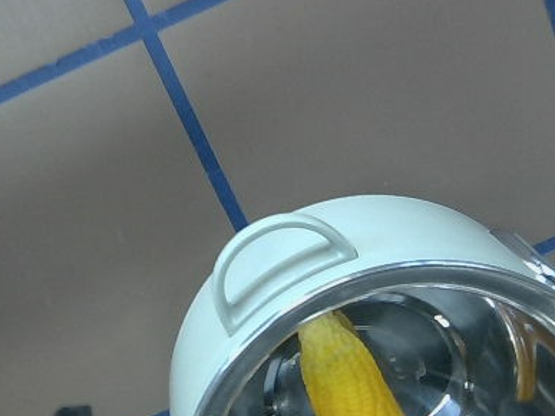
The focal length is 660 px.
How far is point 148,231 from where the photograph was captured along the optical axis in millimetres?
425

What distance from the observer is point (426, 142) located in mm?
434

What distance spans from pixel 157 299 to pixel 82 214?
0.244 ft

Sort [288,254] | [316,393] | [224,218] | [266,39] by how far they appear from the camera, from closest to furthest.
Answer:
[288,254] → [316,393] → [266,39] → [224,218]

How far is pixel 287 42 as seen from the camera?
1.331 ft

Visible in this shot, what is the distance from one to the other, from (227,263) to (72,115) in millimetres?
160

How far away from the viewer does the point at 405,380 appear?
0.44 metres

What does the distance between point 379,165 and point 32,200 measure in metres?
0.22

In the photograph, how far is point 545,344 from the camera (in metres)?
0.38

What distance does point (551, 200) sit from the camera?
17.91 inches

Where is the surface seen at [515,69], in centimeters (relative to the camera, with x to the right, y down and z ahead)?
(15.1, -8.8, 42.8)

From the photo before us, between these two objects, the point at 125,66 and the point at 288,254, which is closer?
the point at 288,254

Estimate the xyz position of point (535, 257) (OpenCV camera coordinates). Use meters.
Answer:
(0.138, 0.026, 0.366)

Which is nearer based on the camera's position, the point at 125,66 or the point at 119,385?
the point at 125,66

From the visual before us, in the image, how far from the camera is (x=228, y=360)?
30.7cm

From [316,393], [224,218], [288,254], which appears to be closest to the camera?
[288,254]

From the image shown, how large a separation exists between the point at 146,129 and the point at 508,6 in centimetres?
23.8

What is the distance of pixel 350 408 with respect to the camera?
1.227ft

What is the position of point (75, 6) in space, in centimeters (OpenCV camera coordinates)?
(-12.0, -12.0, 38.4)

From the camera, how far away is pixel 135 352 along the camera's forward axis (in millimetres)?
446

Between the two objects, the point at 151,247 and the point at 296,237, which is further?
the point at 151,247

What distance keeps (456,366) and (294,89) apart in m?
0.21
